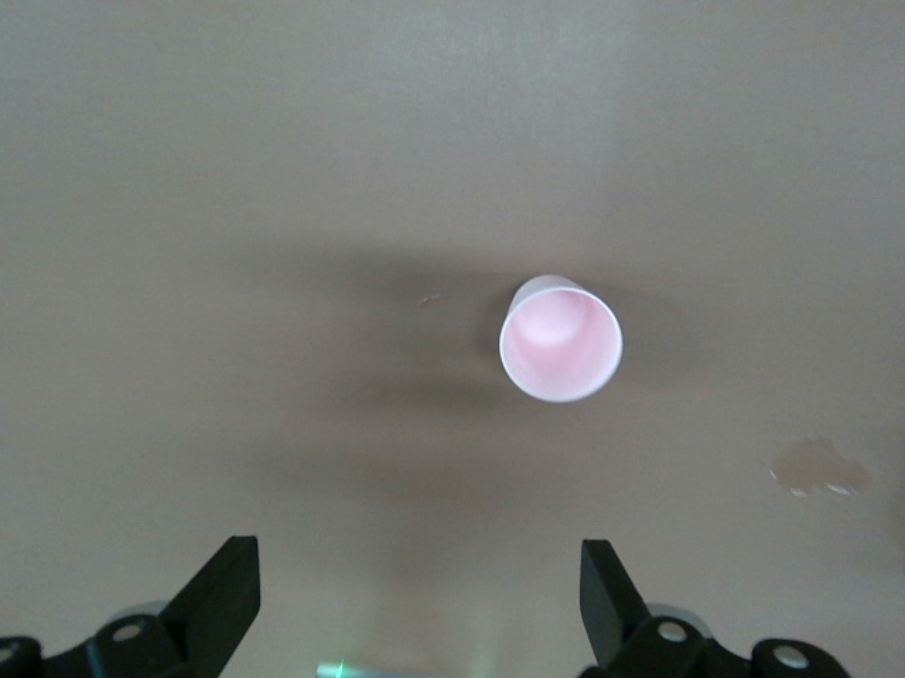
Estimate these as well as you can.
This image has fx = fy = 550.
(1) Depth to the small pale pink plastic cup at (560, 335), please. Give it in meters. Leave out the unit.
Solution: 0.417
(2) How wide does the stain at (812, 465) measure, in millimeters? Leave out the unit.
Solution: 47
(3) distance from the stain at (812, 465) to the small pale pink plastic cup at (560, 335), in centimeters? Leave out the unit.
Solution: 25.4
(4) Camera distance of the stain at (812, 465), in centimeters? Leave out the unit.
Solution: 46.3
